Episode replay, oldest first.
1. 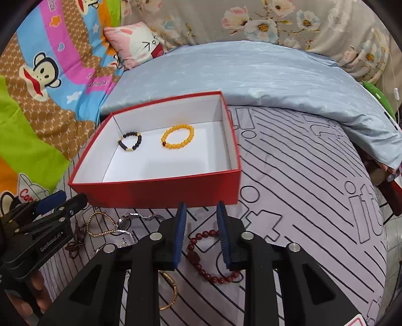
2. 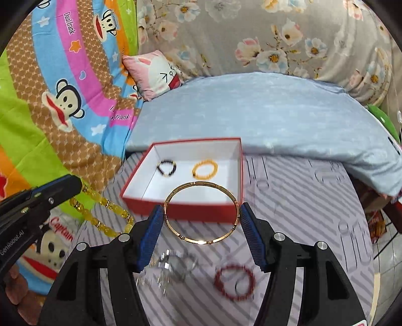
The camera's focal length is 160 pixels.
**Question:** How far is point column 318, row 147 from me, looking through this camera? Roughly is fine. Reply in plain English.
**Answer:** About 32cm.

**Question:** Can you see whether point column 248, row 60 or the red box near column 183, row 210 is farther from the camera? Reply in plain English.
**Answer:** Point column 248, row 60, by depth.

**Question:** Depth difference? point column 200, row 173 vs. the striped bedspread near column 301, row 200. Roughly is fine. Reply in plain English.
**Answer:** It's 11cm farther away.

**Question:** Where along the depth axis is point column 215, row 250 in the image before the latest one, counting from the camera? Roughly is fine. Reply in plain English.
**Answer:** Point column 215, row 250 in the image before the latest one sits about 15cm away.

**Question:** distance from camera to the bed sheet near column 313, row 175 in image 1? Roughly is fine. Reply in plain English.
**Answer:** The camera is 19cm from the bed sheet near column 313, row 175 in image 1.

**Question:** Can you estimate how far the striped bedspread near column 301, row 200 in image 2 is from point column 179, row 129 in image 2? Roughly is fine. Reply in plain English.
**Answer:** I'd say 40cm.

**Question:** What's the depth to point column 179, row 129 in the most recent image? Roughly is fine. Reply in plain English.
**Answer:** About 48cm from the camera.

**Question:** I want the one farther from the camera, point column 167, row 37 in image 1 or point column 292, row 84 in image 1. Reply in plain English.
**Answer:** Point column 167, row 37 in image 1 is more distant.

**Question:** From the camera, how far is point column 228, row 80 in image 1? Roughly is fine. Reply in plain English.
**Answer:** Estimated at 35cm.

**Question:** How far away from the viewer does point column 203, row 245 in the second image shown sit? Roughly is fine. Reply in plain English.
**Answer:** Maybe 24cm.

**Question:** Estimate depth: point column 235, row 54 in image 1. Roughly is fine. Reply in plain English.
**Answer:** Maybe 58cm.

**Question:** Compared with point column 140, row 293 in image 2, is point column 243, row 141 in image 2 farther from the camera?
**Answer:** yep

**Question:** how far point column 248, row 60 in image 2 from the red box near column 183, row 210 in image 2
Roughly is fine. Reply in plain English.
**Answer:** Just about 104cm.

